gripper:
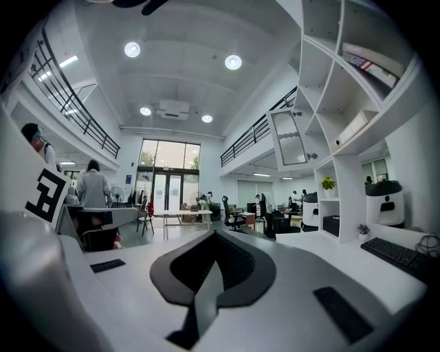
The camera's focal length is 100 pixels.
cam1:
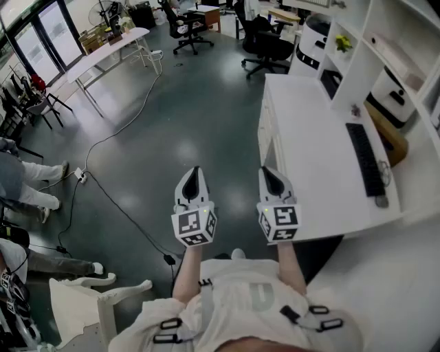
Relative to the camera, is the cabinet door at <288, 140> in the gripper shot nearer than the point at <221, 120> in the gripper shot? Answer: Yes
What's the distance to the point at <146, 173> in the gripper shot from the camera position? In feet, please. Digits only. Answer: 15.8
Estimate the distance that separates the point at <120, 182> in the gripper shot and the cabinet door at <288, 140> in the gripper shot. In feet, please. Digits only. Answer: 20.7
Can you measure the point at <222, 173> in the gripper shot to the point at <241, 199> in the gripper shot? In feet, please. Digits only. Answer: 6.2
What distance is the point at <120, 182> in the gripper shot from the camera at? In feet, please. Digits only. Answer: 13.2
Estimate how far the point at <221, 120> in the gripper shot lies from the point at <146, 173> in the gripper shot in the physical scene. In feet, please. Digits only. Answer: 16.0
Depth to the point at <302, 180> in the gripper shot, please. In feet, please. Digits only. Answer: 15.7
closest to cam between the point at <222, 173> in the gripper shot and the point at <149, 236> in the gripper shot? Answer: point at <149, 236> in the gripper shot
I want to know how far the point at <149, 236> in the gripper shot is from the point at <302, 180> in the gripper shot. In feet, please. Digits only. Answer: 23.5
